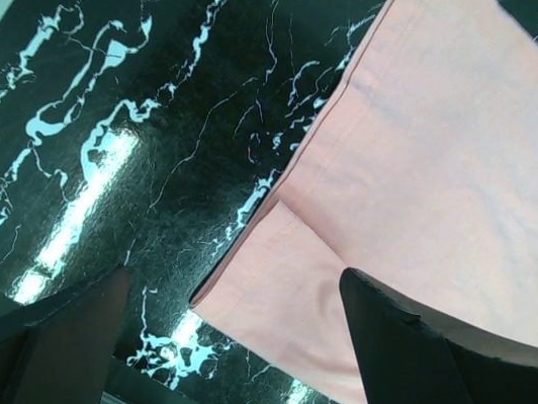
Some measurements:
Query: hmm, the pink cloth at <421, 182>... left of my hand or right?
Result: right
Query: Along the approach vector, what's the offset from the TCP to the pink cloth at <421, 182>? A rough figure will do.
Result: roughly 16 centimetres
